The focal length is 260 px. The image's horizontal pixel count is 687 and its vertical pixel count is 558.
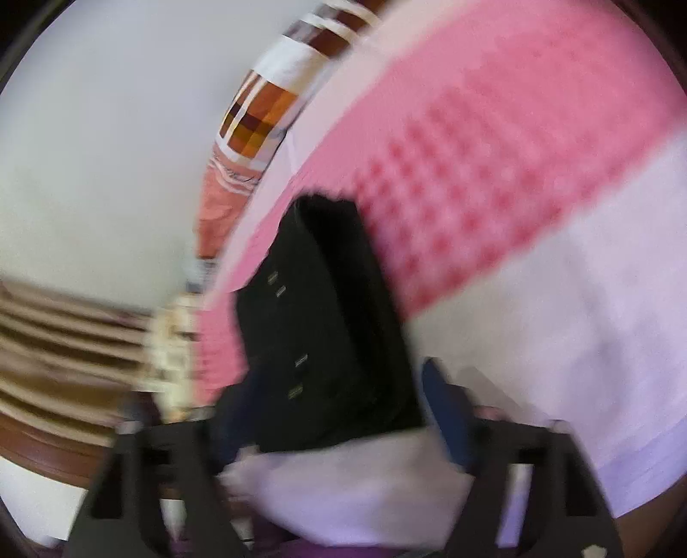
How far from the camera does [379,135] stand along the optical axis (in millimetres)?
237

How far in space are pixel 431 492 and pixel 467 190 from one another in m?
0.202

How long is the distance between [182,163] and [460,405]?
0.819 meters

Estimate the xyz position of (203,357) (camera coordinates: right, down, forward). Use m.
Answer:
(-0.383, 0.181, 0.642)

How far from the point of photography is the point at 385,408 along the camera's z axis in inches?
6.17

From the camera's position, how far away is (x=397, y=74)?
23.1 centimetres

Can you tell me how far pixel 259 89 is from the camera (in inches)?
15.48

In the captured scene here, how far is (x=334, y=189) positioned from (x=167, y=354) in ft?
2.804

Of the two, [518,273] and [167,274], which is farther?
[167,274]

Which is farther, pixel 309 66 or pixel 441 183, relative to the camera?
pixel 309 66

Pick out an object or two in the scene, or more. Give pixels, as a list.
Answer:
- folded pants (326, 326)

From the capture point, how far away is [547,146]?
0.356ft

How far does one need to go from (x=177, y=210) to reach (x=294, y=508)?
86.4cm

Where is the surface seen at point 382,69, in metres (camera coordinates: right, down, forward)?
(0.053, -0.297, 0.256)

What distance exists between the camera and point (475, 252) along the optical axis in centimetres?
14.6

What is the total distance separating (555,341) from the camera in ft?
0.331

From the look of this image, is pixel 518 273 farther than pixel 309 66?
No

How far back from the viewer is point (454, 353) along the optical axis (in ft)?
0.480
